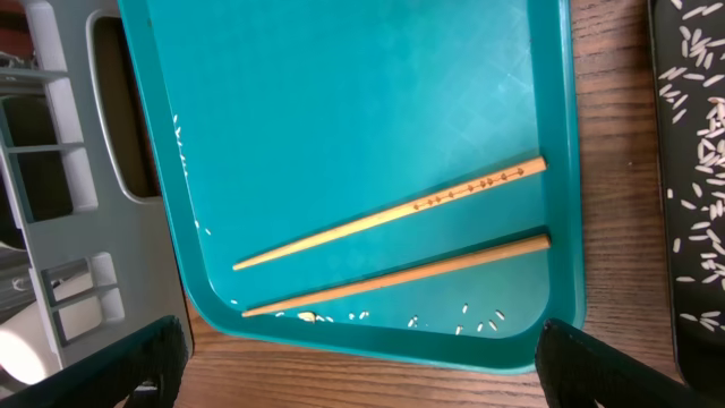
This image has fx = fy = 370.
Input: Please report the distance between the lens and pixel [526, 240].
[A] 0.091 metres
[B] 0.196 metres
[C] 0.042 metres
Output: B
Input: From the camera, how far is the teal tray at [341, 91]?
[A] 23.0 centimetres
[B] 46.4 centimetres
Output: A
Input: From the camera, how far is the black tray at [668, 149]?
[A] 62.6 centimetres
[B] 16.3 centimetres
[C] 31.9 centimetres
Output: B
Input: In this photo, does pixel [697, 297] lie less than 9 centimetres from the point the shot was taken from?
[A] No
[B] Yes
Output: A
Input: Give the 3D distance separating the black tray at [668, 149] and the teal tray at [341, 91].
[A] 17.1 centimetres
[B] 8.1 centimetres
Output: A
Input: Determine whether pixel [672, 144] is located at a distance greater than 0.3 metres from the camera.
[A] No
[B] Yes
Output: A
